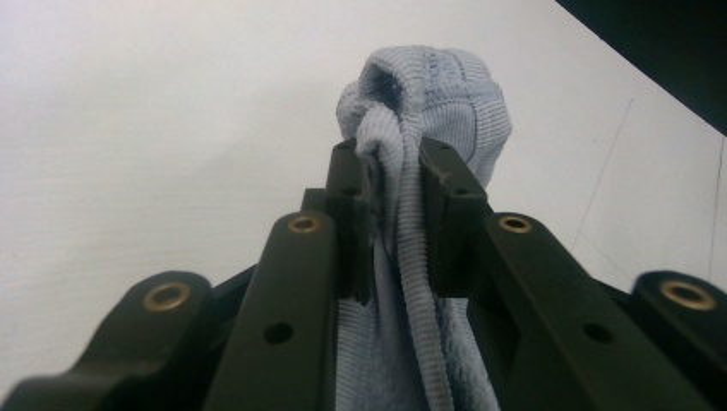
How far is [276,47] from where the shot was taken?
20.2 centimetres

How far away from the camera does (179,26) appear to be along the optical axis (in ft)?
0.607

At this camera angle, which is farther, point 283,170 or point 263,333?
point 283,170

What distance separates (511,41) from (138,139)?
0.273 meters

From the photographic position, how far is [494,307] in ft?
0.252

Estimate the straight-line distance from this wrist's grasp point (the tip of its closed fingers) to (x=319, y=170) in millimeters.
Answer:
74

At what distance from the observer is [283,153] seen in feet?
0.568

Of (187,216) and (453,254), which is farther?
(187,216)

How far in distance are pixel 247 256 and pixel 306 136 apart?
2.65 inches

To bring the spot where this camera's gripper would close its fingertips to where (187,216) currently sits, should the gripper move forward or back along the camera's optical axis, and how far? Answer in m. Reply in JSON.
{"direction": "forward", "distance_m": 0.037}

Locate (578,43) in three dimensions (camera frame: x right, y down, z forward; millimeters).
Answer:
(194, -146, 332)

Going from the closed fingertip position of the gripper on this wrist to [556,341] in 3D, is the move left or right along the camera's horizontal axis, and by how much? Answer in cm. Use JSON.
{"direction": "right", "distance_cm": 2.3}

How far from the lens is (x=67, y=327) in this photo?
0.115 metres

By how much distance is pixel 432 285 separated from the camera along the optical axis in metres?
0.094

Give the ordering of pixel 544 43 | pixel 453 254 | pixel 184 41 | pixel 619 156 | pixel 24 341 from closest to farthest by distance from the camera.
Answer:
pixel 453 254 → pixel 24 341 → pixel 184 41 → pixel 619 156 → pixel 544 43

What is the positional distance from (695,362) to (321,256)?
59 mm

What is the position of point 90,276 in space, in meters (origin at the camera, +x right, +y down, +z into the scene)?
(-0.092, 0.024, 0.124)

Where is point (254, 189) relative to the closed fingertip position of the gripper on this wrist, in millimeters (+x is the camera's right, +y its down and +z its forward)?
(-51, -2, 52)

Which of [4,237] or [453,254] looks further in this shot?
[4,237]

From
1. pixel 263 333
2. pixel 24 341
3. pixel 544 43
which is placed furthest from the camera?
pixel 544 43

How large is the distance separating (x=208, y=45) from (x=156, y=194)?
0.286 ft

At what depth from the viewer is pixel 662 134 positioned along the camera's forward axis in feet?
1.012

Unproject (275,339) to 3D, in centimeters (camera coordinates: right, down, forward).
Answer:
(-1.3, 2.0, 5.5)

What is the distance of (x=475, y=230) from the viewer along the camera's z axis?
0.085 m

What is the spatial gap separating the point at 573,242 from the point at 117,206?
22.7cm

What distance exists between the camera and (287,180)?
0.549 ft

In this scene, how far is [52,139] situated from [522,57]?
29.7 cm
